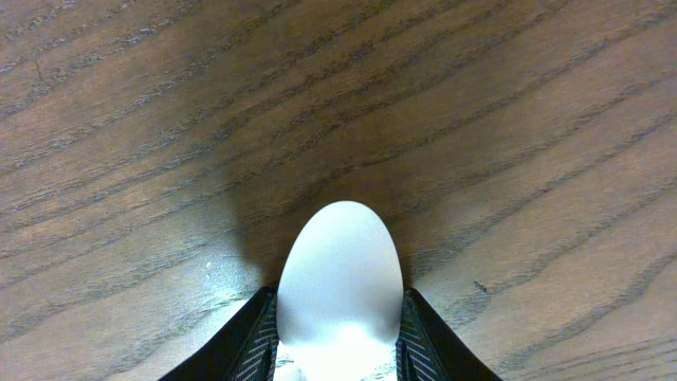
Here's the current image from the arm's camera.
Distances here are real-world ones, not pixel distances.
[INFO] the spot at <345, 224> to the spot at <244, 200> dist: 26 millimeters.
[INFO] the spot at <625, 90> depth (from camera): 79 millimeters.
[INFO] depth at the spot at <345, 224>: 87 millimeters.
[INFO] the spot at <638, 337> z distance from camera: 99 millimeters.
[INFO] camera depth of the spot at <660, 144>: 83 millimeters.
